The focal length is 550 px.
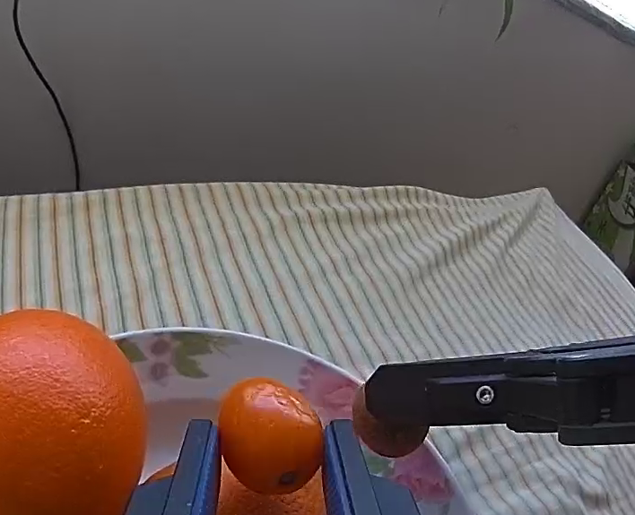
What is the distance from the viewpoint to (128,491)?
0.124 metres

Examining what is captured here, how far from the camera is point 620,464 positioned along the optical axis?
0.258 meters

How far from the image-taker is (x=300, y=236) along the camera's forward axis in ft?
1.067

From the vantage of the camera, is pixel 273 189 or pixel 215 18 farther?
pixel 215 18

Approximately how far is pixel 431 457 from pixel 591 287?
0.260 metres

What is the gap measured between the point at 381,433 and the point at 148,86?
1.207 feet

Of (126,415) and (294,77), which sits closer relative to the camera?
(126,415)

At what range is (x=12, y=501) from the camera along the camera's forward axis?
10.0 centimetres

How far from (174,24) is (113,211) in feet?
0.632

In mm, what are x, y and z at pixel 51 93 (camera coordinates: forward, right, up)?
(390, -210, 135)

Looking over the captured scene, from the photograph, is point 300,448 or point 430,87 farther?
point 430,87

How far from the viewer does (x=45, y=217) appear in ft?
0.886

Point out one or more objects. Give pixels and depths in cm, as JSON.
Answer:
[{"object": "small kumquat", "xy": [271, 434], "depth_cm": 10.8}]

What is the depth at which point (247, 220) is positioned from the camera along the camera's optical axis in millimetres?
321

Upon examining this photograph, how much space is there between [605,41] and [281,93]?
433 mm

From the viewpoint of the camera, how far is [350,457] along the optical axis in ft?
0.335

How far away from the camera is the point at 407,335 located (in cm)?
28.9

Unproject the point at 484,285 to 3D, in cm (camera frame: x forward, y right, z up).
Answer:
(34.7, 10.9, -1.7)
